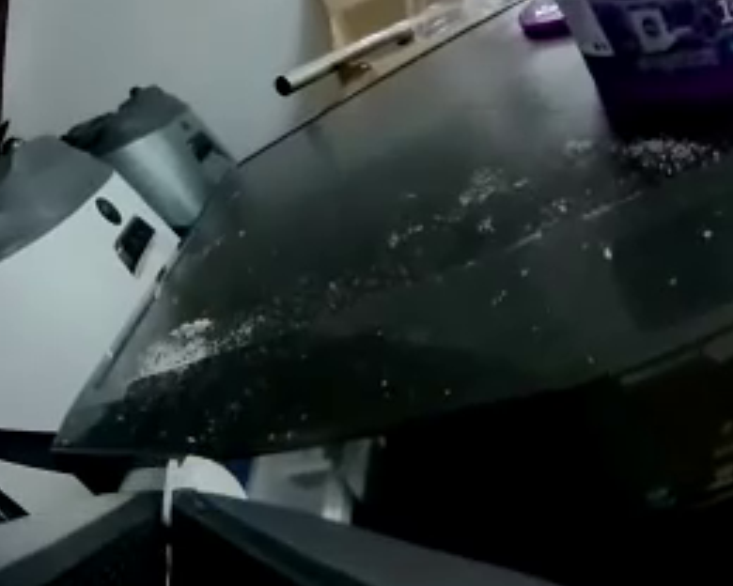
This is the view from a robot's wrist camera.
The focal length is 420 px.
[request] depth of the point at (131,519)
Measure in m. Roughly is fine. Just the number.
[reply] 0.08
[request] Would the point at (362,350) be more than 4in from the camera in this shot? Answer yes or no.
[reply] Yes.
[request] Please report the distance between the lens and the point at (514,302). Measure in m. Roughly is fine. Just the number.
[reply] 0.17
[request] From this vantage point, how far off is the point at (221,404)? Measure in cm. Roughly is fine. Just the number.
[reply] 19
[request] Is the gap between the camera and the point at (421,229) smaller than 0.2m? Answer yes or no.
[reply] No.
